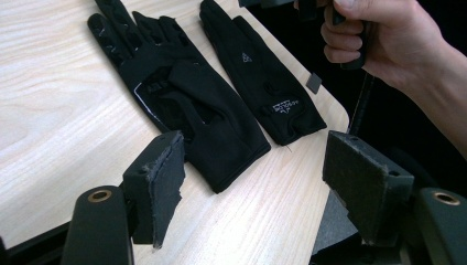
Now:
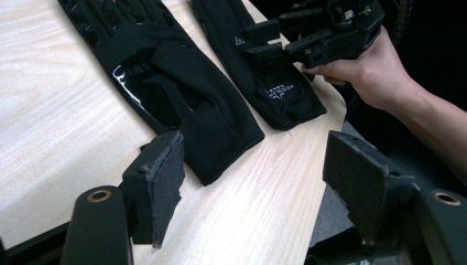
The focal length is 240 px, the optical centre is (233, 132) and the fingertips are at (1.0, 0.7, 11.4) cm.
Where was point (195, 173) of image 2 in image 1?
[208, 181]
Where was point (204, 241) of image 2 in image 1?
[216, 244]
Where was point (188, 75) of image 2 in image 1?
[201, 91]
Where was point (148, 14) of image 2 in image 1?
[165, 36]
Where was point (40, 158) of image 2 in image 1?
[74, 167]
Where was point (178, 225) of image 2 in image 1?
[193, 229]
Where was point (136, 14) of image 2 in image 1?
[154, 36]
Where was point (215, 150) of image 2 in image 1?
[226, 161]
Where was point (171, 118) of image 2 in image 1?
[186, 131]
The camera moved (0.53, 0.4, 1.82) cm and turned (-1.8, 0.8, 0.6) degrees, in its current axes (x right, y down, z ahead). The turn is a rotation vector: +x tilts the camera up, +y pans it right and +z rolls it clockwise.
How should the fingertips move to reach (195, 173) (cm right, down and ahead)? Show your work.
Same point in image 1: (208, 181)
Lens distortion: small
Without the rotation = (208, 181) rotated by (1.8, -0.8, -0.6) degrees = (205, 174)
Disparity in x = 205 - 195 = 10 px
Pixels from centre = 205 - 233 = -28 px
Depth = (focal length * move right - pixels from centre * move ahead) / disparity = (240 * 0.53 - (-28) * 1.82) / 10 = (127.2 - (-50.96)) / 10 = 178.16 / 10 = 17.8 cm
Right of the camera = (x - centre x) * depth / focal length = (195 - 233) * 17.8 / 240 = -2.8 cm
Down from the camera = (y - centre y) * depth / focal length = (173 - 132) * 17.8 / 240 = 3.0 cm
Offset = (right, down, depth) - fingertips = (-2.8, 3.0, 17.8) - (1.0, 0.7, 11.4) = (-3.8, 2.3, 6.4) cm
Between the fingers? no
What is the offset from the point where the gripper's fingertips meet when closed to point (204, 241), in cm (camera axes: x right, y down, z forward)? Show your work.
Same point in image 1: (216, 244)
Lens distortion: small
Without the rotation = (216, 244) rotated by (1.8, -0.8, -0.6) degrees = (214, 235)
Disparity in x = 214 - 204 = 10 px
Pixels from centre = 214 - 233 = -19 px
Depth = (focal length * move right - pixels from centre * move ahead) / disparity = (240 * 0.53 - (-19) * 1.82) / 10 = (127.2 - (-34.58)) / 10 = 161.78 / 10 = 16.2 cm
Right of the camera = (x - centre x) * depth / focal length = (204 - 233) * 16.2 / 240 = -2.0 cm
Down from the camera = (y - centre y) * depth / focal length = (241 - 132) * 16.2 / 240 = 7.4 cm
Offset = (right, down, depth) - fingertips = (-2.0, 7.4, 16.2) - (1.0, 0.7, 11.4) = (-3.0, 6.7, 4.8) cm
Between the fingers? no
